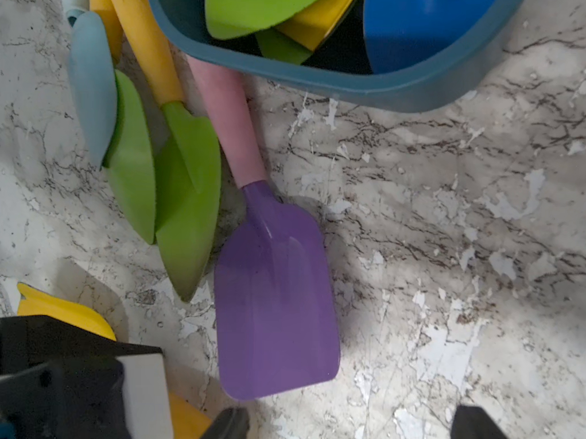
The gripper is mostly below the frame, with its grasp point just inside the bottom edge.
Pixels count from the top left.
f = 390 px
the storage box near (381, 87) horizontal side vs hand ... Right.
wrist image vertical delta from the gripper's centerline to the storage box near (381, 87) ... Up by 2.6 inches.
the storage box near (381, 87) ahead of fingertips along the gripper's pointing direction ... 2.6 inches.
